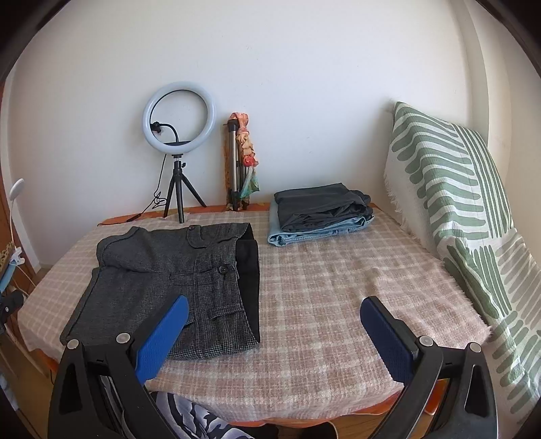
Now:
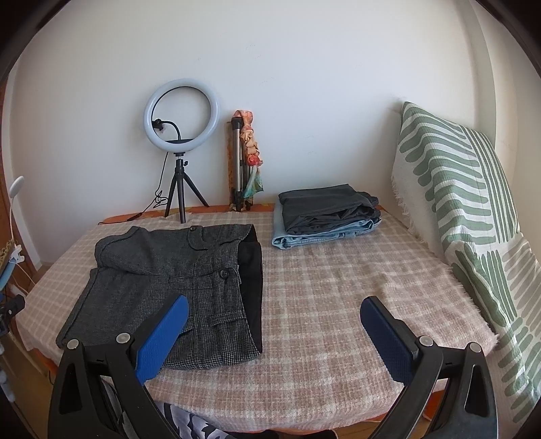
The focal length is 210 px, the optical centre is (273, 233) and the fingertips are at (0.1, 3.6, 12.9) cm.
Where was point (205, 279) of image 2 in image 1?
[205, 275]
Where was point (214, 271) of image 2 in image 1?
[213, 267]
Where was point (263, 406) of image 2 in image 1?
[261, 393]
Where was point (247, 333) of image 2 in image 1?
[245, 324]
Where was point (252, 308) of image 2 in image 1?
[250, 302]
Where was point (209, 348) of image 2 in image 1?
[209, 339]
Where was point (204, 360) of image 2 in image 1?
[205, 349]
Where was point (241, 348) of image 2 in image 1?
[240, 338]
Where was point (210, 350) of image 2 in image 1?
[210, 341]
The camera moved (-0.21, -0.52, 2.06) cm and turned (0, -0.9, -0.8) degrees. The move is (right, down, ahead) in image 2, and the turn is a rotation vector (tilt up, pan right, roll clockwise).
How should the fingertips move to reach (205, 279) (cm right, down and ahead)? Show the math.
Match in image 1: (205, 275)
Lens distortion: small
With the camera's turn undone = (205, 275) rotated by (0, 0.9, 0.8) degrees = (208, 274)
Parallax in y = 274 - 279 = -5 px, too small to triangulate
Depth: about 35.5 cm
Right of the camera: about -12.2 cm
Down from the camera: about 8.2 cm
Offset = (right, down, depth) - fingertips = (-12.2, 8.2, 35.5) - (0.1, 3.6, 12.9) = (-12.3, 4.6, 22.6) cm
Between the fingers? no
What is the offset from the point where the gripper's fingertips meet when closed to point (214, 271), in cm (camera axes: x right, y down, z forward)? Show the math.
Match in image 1: (213, 267)
Lens distortion: small
With the camera's turn undone = (213, 267) rotated by (0, 0.9, 0.8) degrees = (216, 266)
Parallax in y = 266 - 271 = -5 px, too small to triangulate
Depth: about 36.8 cm
Right of the camera: about -10.7 cm
Down from the camera: about 6.8 cm
Offset = (right, down, depth) - fingertips = (-10.7, 6.8, 36.8) - (0.1, 3.6, 12.9) = (-10.8, 3.2, 23.9) cm
Between the fingers? no
